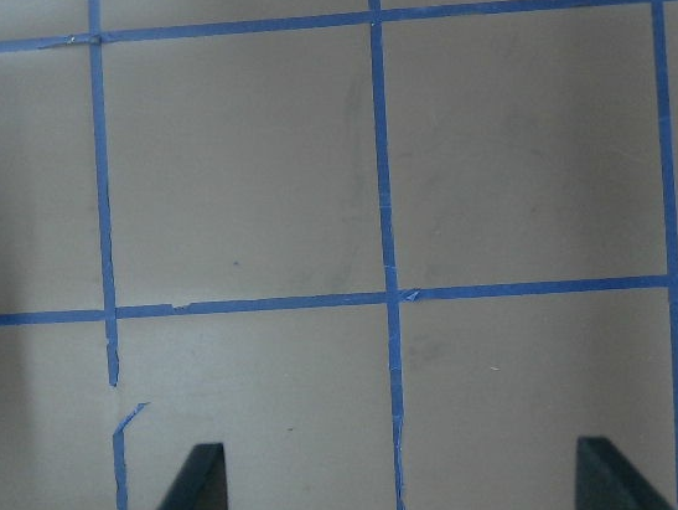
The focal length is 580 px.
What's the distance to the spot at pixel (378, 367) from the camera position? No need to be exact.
19 inches

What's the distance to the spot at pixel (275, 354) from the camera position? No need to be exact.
19 inches

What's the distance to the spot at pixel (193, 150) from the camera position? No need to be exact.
19 inches

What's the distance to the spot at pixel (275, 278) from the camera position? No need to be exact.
19 inches

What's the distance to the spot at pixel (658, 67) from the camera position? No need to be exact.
18 inches

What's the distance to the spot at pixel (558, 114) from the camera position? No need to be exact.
18 inches

